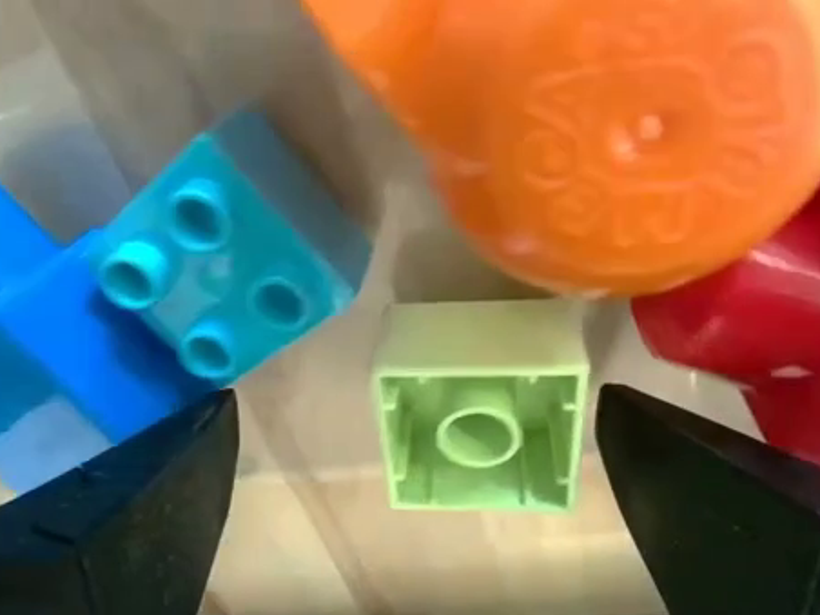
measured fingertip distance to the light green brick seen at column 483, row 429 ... 1 cm
